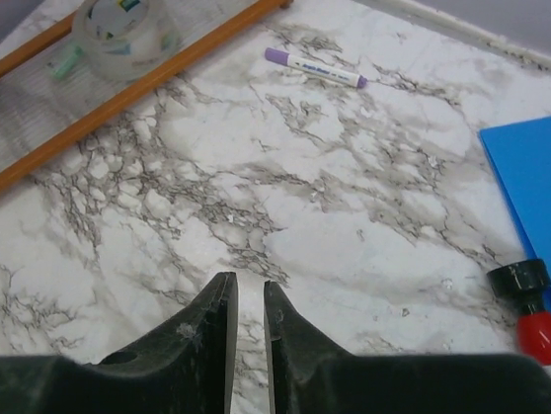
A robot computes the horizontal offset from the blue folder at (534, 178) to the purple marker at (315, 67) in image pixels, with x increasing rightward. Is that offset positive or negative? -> negative
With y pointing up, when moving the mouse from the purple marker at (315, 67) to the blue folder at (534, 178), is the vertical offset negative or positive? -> negative
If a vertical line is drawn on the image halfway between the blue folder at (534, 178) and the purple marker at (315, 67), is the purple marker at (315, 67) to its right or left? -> left
